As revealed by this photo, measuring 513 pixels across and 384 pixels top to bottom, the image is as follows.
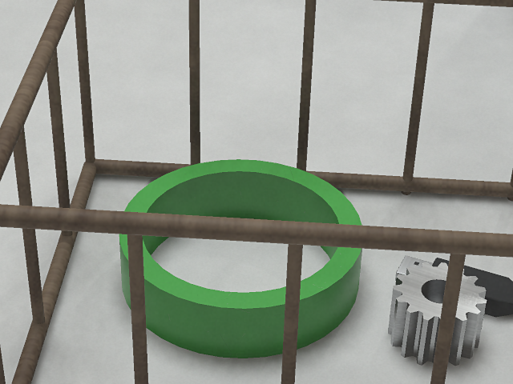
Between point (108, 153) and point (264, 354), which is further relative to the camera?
point (108, 153)

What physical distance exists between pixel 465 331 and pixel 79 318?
0.469 ft

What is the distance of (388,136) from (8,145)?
233mm

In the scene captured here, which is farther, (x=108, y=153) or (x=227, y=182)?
(x=108, y=153)

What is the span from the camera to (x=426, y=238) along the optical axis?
32.9 centimetres

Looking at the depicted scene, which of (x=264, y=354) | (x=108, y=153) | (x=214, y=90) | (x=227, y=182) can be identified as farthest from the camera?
(x=214, y=90)

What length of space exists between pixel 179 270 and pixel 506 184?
0.15m

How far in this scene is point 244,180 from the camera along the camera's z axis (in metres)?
0.48

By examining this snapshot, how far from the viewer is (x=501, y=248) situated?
328 millimetres

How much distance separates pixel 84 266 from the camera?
468mm

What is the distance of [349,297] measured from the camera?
1.454ft

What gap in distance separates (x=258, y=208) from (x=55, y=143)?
0.306 ft

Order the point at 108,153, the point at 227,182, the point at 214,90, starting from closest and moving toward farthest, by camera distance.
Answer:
the point at 227,182
the point at 108,153
the point at 214,90

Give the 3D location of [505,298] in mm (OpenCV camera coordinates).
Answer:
(94, 40, 446)

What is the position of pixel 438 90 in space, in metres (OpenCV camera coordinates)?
(0.091, -0.050, 0.586)

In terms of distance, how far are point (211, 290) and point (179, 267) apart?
0.05 meters

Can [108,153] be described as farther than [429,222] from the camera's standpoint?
Yes

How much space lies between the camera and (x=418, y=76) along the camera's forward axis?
47.8 cm

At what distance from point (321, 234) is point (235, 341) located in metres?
0.10

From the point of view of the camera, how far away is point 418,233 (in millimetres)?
330

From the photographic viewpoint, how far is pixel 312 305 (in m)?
0.42

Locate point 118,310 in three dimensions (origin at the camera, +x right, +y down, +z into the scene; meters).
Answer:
(-0.052, 0.045, 0.447)

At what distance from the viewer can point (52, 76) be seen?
0.43 meters
